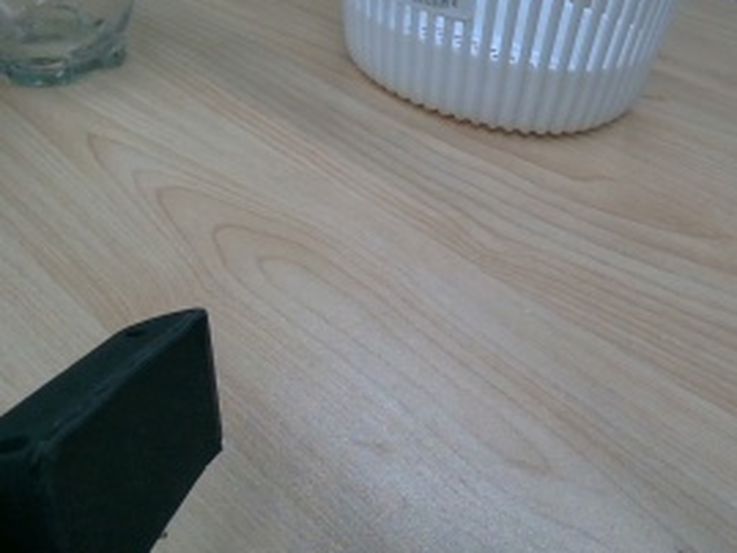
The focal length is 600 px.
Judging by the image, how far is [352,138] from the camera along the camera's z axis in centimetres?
24.5

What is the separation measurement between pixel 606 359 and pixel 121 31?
24.6 centimetres

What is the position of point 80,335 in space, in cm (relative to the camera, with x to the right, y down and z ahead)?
(-7.2, 1.5, 16.3)

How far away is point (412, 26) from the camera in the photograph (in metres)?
0.242

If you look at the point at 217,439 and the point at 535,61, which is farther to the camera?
the point at 535,61

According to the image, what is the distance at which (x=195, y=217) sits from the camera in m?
0.202

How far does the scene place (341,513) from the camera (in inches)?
4.99

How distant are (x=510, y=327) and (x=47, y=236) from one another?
14.1 cm

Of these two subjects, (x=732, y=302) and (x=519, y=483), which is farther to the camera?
(x=732, y=302)

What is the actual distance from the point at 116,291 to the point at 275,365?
53 millimetres

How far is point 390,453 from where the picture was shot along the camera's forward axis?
0.138 metres

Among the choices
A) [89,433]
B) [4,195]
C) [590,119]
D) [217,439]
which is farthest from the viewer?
[590,119]

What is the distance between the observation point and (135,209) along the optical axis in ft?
0.668

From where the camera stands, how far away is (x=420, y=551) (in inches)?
4.73

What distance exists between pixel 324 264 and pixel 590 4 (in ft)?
0.458

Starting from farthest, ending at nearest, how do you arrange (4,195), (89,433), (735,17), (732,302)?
(735,17) → (4,195) → (732,302) → (89,433)

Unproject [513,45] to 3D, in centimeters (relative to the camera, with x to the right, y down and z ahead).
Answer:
(5.7, -9.0, 22.6)

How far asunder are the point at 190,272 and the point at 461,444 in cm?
9.4

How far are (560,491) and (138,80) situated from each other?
0.240 metres

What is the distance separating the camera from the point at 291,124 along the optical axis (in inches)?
9.88

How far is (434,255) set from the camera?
0.191m

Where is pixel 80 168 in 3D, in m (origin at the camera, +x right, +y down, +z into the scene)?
(-0.098, -0.037, 0.220)

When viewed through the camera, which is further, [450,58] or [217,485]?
[450,58]
